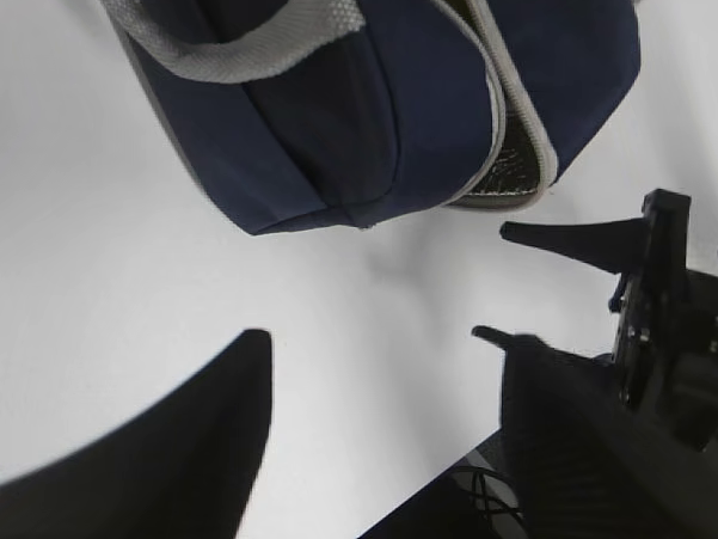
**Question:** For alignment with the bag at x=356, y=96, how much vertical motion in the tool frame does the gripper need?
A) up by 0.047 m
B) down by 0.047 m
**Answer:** A)

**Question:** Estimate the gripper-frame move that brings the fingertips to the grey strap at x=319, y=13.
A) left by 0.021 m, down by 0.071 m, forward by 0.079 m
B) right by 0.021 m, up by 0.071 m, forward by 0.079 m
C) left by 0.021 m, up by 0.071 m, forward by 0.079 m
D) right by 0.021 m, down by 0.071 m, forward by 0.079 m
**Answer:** C)

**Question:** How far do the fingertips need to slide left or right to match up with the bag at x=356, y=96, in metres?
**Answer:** Left by 0.011 m.

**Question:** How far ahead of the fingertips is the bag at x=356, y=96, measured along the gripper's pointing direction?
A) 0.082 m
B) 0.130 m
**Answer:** A)

